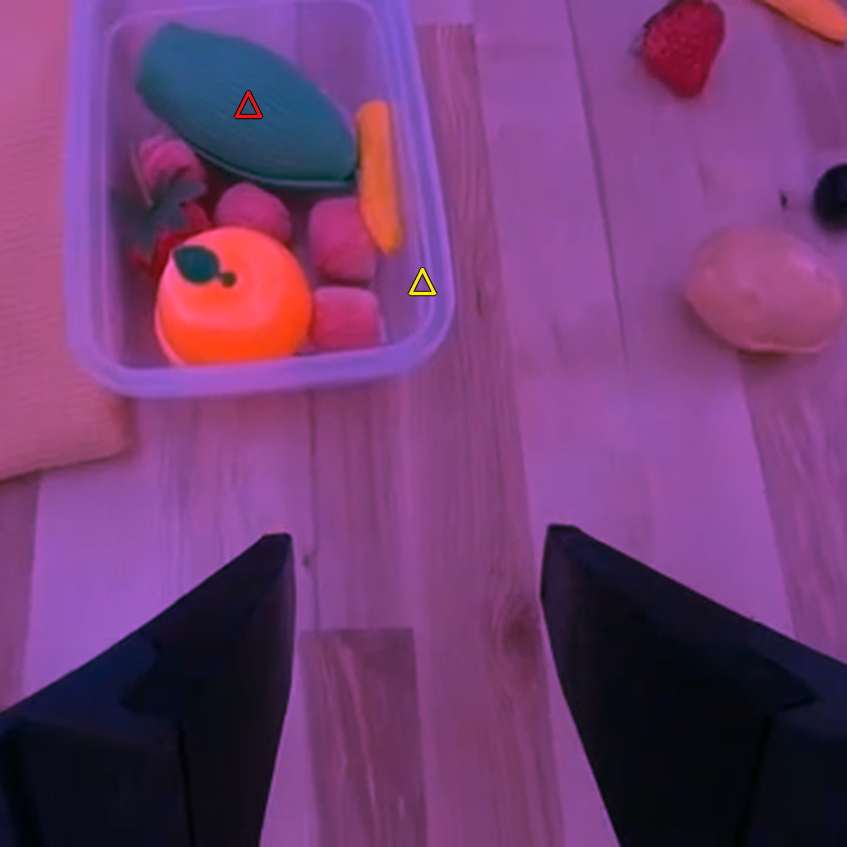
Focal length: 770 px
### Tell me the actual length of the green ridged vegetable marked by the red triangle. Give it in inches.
Approximately 3.6 in.

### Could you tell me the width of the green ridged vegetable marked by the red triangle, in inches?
Approximately 1.9 in.

